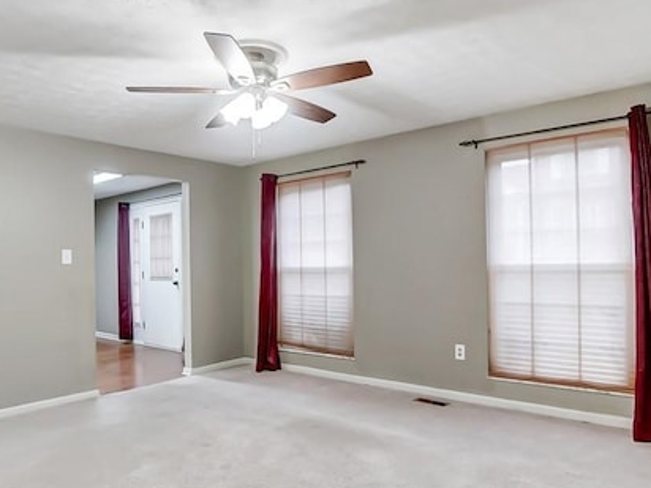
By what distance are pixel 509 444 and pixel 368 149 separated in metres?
2.90

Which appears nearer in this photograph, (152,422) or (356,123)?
(152,422)

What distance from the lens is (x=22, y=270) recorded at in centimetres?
406

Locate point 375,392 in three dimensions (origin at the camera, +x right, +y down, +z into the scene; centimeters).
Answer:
(45, 136, 454)

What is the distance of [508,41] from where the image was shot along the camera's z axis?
2777 mm

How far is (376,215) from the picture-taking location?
4.84 metres

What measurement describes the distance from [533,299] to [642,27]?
6.56 feet

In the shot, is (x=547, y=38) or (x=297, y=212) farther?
(x=297, y=212)

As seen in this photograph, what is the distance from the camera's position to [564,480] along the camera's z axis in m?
2.64

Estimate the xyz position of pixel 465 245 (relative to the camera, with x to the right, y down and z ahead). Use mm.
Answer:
(1180, 18, 4274)

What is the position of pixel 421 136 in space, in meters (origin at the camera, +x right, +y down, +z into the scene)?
(0.85, -0.96, 4.55)

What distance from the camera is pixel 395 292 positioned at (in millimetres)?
4688

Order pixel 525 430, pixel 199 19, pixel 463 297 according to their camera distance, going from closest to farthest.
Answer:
1. pixel 199 19
2. pixel 525 430
3. pixel 463 297

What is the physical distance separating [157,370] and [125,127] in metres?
2.84

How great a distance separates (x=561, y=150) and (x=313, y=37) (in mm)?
2222

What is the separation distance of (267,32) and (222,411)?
9.29ft

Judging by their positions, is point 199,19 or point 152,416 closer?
point 199,19

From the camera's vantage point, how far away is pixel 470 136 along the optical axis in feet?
14.0

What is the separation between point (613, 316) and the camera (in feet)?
11.7

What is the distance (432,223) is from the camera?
447 cm

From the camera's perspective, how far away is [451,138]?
14.3 feet

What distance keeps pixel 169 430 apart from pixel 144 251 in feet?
14.9

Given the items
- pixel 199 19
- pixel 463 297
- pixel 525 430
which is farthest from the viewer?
pixel 463 297
